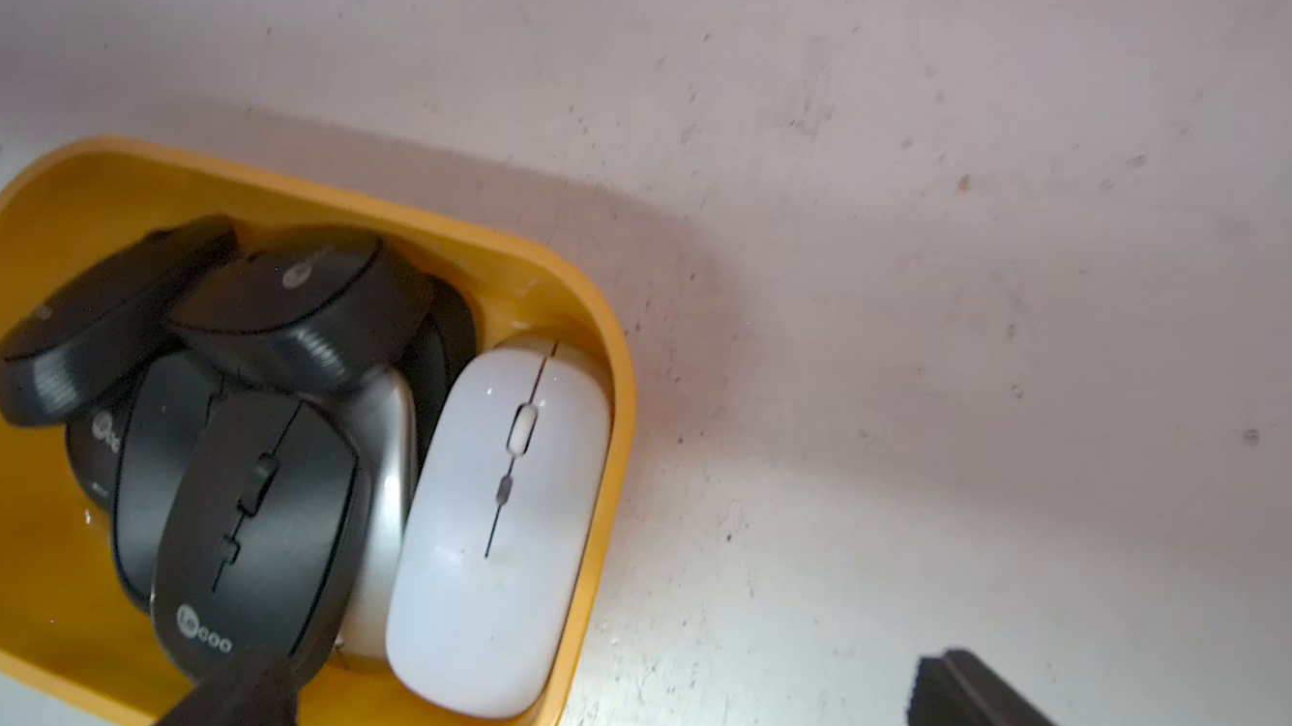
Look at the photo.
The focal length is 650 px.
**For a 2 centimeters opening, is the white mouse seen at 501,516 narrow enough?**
no

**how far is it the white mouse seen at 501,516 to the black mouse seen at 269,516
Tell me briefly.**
About 7.5 centimeters.

